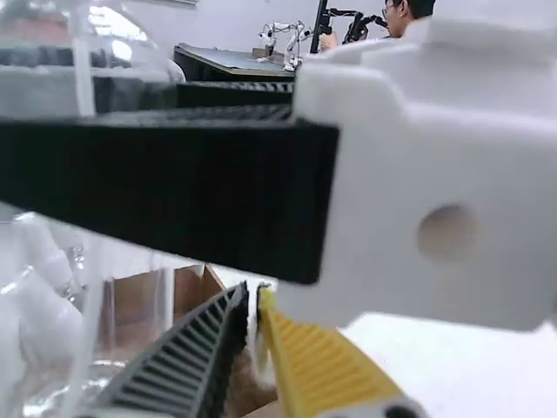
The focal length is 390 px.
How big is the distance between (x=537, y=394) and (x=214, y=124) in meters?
0.408

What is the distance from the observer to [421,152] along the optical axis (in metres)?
0.060

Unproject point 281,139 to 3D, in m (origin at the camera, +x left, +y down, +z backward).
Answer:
(0.000, -0.011, -0.062)

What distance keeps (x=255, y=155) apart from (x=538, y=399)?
1.307 ft

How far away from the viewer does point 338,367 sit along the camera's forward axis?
0.301 feet

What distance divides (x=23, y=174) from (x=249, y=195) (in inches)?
1.68

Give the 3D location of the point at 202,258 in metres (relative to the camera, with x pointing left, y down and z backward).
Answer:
(0.015, 0.009, -0.074)

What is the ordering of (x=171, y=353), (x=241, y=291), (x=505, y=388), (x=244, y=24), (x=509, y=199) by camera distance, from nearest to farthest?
(x=509, y=199) < (x=171, y=353) < (x=241, y=291) < (x=505, y=388) < (x=244, y=24)

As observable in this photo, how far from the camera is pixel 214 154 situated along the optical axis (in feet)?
0.213

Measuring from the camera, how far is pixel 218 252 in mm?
73

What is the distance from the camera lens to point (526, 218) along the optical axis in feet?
0.205

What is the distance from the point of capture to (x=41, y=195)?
74 mm

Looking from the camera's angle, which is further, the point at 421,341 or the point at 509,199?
the point at 421,341

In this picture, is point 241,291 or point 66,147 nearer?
point 66,147

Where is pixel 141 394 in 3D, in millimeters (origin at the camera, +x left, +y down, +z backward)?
(28, 38, -80)

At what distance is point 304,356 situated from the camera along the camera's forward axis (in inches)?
3.78

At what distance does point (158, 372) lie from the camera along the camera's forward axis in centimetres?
8.6

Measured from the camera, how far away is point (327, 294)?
0.071m

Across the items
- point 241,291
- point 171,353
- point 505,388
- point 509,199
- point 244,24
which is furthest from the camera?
point 244,24

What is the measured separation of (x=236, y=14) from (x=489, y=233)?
2.896m

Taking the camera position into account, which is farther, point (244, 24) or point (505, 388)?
point (244, 24)

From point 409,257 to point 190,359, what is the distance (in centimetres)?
5.5
